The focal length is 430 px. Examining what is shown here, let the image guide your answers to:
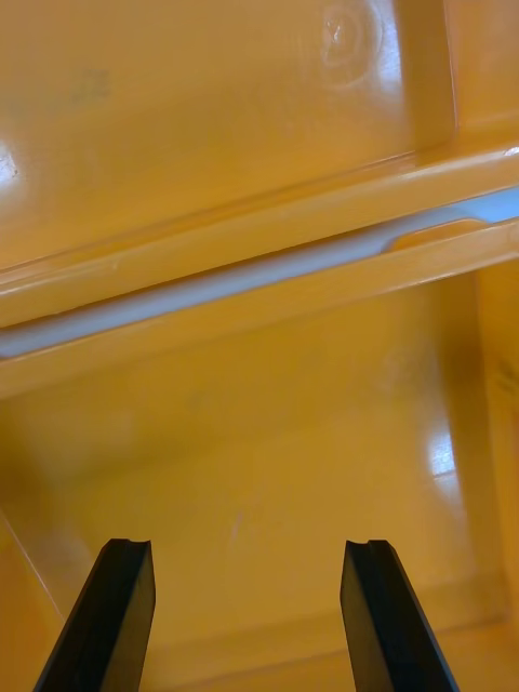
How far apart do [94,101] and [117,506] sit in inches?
8.81

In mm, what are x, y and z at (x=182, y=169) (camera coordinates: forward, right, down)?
(203, -33, -84)

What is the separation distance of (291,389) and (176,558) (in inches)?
5.51

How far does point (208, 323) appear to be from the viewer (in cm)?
16.1

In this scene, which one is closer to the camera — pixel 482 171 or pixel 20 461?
pixel 482 171

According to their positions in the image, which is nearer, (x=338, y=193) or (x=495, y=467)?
(x=338, y=193)

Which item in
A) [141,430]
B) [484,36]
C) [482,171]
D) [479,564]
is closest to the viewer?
[482,171]

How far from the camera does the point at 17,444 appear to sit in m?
0.25

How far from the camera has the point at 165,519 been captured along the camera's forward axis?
10.57 inches

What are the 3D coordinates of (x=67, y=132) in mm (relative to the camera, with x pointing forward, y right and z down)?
(196, -85, -99)

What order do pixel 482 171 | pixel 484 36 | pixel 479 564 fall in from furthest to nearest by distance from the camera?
pixel 479 564 > pixel 484 36 > pixel 482 171

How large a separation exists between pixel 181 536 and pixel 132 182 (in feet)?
0.70

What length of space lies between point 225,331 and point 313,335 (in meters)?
0.08

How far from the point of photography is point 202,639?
0.991 feet

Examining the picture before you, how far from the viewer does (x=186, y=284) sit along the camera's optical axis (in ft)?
0.53

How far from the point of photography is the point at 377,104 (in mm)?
197

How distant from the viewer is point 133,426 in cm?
24.7

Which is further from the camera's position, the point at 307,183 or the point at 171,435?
the point at 171,435

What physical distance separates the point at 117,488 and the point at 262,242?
185mm

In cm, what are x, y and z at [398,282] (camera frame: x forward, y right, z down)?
(15.9, 5.5, -2.3)

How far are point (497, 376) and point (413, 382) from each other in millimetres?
44

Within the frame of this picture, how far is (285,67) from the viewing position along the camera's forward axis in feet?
0.63

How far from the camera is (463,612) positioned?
0.30 meters
